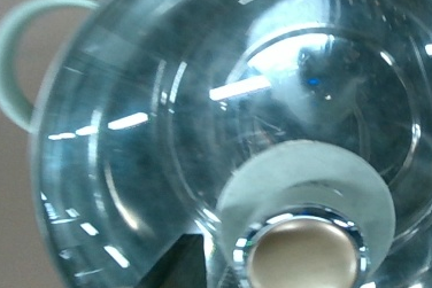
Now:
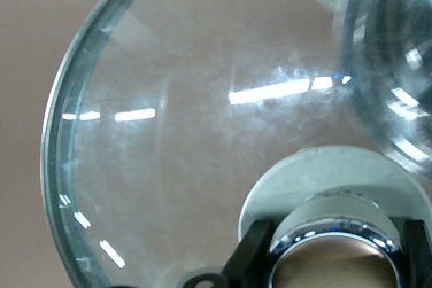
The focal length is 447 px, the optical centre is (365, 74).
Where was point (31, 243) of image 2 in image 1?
out of view
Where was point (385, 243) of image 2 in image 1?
moved
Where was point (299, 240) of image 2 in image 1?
moved
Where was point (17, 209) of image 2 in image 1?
out of view
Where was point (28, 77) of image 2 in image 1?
out of view
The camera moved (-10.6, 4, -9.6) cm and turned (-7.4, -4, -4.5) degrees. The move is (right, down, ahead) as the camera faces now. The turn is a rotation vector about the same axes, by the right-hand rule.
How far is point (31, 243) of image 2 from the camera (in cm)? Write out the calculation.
Match in image 1: out of view, so can't triangulate
Estimated depth ≈ 53.2 cm
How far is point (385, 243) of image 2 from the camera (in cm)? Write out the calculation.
Match in image 1: it moved, so can't triangulate
Estimated depth ≈ 13.3 cm
